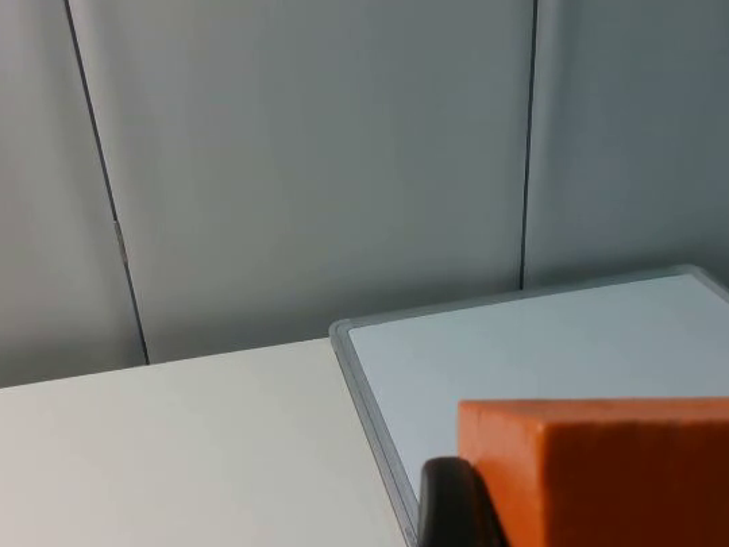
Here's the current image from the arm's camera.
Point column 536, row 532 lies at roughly 9.5cm from the camera.
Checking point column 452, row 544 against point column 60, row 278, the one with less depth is point column 452, row 544.
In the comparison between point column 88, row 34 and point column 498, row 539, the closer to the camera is point column 498, row 539.
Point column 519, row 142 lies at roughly 81.2cm from the camera.
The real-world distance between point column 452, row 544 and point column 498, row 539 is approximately 0.8cm.
